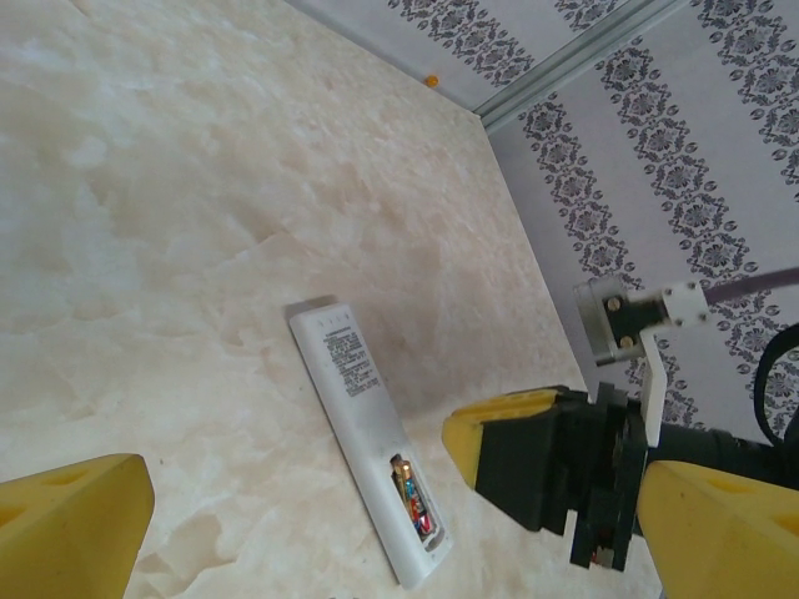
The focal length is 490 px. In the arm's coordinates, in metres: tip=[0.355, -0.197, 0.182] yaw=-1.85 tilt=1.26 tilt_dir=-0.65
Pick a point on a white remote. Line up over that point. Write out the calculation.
White remote: pixel (367, 427)
Going straight down, the gripper lands at: (63, 569)
Gap right in the picture ≈ 0.135 m
Gap up in the picture ≈ 0.093 m
Picture right, in the arm's axes = (cos(yaw), sin(yaw)) = (cos(-1.85), sin(-1.85)) = (-0.276, -0.961)
Picture up, in the arm's axes = (-sin(yaw), cos(yaw)) = (0.961, -0.276)
Move = gap right * picture right + gap up * picture up = 0.135 * (-0.276, -0.961) + 0.093 * (0.961, -0.276) = (0.052, -0.155) m
Goal = tip + move = (0.355, -0.197) + (0.052, -0.155) = (0.407, -0.352) m
Length of the move = sqrt(0.052^2 + (-0.155)^2) = 0.163 m
Lined up to begin with (within 0.02 m)? 0.163 >= 0.02, so no
